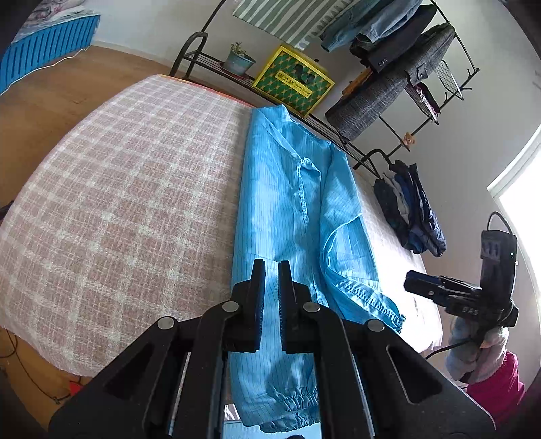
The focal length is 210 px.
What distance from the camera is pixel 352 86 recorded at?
866 millimetres

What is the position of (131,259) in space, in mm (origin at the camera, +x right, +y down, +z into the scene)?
(-141, 44, 173)

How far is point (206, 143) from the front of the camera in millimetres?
333

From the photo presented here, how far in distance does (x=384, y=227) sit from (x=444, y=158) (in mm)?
1217

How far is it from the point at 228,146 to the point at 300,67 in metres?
0.74

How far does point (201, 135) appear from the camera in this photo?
1.112 feet

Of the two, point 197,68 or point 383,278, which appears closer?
point 383,278

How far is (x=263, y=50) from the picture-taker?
38.17 inches

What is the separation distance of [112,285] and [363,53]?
3.522ft

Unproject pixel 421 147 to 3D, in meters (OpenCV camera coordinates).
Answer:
(1.245, -0.556, 1.338)

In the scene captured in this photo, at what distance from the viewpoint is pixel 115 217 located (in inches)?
7.27

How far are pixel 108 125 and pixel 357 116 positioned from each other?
988 millimetres

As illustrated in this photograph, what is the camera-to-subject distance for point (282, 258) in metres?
0.26

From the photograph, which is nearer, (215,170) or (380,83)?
(215,170)

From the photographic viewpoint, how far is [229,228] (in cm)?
25.9

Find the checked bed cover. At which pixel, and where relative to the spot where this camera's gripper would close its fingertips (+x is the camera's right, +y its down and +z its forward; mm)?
(112, 209), offset (-180, -40, 56)

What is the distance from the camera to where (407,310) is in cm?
39.0

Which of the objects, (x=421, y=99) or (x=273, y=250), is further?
(x=421, y=99)
